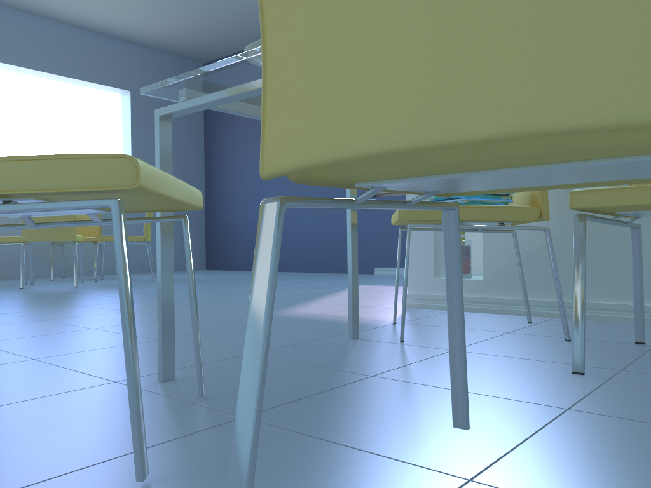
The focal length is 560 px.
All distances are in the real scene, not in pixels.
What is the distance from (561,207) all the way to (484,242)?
32cm

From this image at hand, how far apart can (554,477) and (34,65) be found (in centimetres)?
591

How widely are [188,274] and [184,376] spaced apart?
298 millimetres

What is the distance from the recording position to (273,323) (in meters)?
1.98

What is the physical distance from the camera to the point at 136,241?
471 centimetres

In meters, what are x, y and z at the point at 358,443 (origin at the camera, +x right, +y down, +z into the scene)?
(0.04, 0.27, 0.77)

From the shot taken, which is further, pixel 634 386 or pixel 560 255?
pixel 560 255

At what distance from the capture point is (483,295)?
2.20 meters

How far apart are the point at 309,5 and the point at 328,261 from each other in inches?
203

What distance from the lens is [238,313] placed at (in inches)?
90.5

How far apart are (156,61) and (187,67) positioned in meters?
0.42

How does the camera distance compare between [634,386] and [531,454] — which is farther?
[634,386]

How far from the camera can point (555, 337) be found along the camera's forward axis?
63.1 inches

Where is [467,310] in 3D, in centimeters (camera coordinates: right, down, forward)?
(56, 26, 223)

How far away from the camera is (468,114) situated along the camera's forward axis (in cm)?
35

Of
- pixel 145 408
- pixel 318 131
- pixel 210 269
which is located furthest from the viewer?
pixel 210 269

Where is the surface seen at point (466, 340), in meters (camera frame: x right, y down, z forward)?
(0.40, 0.27, 1.58)

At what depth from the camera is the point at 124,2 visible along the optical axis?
5107 millimetres

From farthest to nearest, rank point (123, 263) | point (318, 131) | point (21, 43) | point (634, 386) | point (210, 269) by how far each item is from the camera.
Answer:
1. point (210, 269)
2. point (21, 43)
3. point (634, 386)
4. point (123, 263)
5. point (318, 131)

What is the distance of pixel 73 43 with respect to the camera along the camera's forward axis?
5626 mm

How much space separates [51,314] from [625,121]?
2452mm

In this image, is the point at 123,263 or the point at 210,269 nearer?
the point at 123,263

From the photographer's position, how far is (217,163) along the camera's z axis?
6680mm
